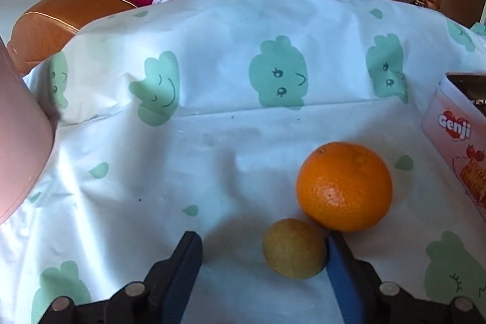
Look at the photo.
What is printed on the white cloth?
green cartoon shapes with faces
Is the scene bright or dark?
bright
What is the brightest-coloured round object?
an orange
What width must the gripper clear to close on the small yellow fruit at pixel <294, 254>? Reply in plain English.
28 mm wide.
